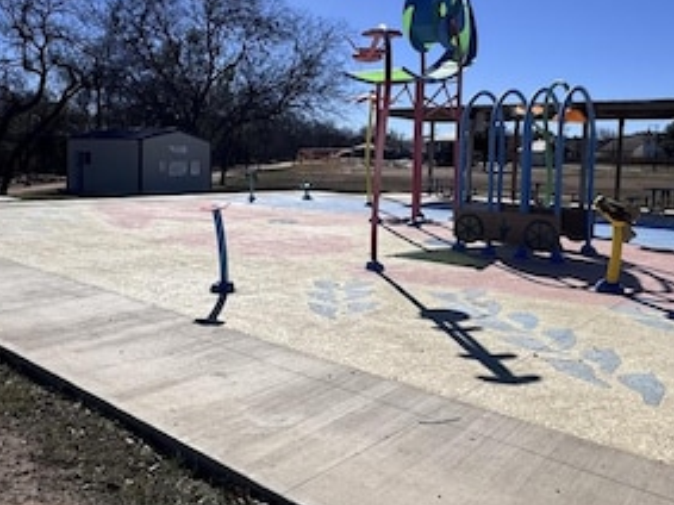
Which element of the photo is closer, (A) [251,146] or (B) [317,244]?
(B) [317,244]

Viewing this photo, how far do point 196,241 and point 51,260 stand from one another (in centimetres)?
303

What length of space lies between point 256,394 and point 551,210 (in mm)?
8218

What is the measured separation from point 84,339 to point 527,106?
25.6ft

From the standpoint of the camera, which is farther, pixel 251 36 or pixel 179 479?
pixel 251 36

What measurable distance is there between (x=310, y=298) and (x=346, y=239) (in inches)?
221

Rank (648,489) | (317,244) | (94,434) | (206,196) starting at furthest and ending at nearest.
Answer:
(206,196), (317,244), (94,434), (648,489)

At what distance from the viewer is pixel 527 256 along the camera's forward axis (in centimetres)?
1143

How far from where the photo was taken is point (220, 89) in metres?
40.1

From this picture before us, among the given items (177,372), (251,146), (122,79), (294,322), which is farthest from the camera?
(251,146)

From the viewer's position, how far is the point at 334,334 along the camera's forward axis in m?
6.29

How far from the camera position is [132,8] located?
3797 centimetres

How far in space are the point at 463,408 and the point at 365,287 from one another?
409 cm

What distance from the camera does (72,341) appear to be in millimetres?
5882

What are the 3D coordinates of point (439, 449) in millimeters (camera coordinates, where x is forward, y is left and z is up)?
(3916, -590, -1105)

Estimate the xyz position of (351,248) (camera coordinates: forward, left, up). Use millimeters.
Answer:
(11993, -262, 118)

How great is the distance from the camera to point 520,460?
3782 mm

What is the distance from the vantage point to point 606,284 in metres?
8.73

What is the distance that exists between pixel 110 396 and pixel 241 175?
4337cm

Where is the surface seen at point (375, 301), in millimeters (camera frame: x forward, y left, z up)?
(7745, -445, -528)

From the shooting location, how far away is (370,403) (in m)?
4.58

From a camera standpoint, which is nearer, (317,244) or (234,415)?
(234,415)

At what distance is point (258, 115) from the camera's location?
41383 mm
